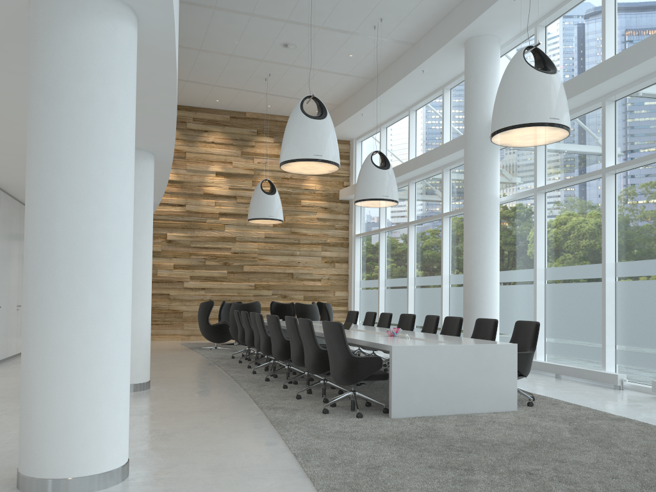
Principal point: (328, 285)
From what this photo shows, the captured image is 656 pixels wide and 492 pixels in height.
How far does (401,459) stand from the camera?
4.24 meters

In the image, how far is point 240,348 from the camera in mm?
13485

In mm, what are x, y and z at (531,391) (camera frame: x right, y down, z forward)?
(2739, 1424, 7651)

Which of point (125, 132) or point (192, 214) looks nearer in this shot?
point (125, 132)

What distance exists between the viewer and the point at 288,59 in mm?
13051

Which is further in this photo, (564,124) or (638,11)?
(638,11)

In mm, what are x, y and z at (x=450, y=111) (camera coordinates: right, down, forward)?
(2813, -3979, 13024)

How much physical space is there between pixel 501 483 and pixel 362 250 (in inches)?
540

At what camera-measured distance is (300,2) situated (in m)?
10.5

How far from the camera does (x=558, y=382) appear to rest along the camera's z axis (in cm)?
855

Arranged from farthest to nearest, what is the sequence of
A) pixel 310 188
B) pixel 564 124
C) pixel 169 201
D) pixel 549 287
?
pixel 310 188
pixel 169 201
pixel 549 287
pixel 564 124

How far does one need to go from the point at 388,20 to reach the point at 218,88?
217 inches

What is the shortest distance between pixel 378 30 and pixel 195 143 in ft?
22.4

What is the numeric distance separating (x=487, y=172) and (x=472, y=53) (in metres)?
2.27

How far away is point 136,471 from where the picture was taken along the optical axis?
3.90 meters

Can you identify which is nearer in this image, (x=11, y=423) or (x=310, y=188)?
(x=11, y=423)

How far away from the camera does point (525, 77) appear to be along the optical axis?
6224mm

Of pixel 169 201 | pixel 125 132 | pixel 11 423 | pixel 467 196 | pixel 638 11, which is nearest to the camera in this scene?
pixel 125 132

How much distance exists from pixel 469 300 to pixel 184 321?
28.6 ft

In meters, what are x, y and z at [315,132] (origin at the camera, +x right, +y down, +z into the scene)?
(-0.17, -2.11, 7.82)

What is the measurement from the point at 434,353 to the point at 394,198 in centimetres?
555

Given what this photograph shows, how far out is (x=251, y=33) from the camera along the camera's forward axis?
11.8 m

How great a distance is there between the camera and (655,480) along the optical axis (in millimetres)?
3785
